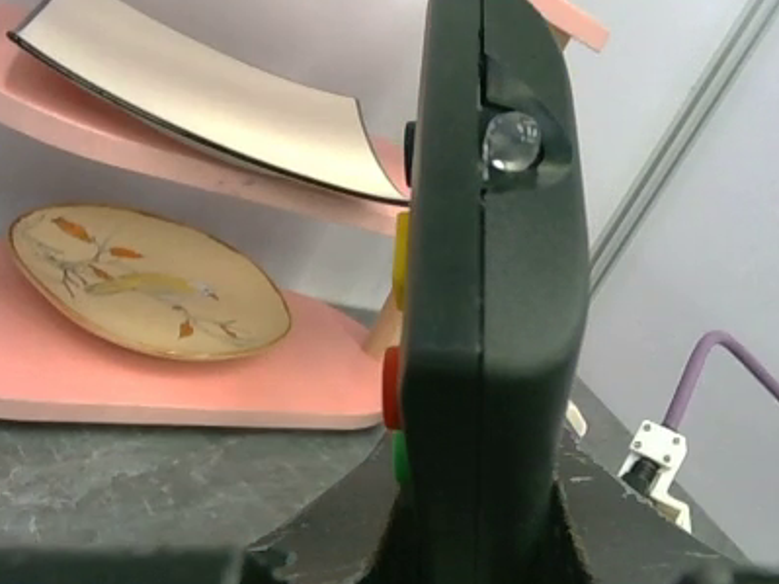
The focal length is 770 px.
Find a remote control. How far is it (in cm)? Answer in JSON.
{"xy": [487, 297], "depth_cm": 5.6}
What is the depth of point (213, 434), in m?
0.531
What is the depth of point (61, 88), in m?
0.386
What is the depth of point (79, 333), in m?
0.498
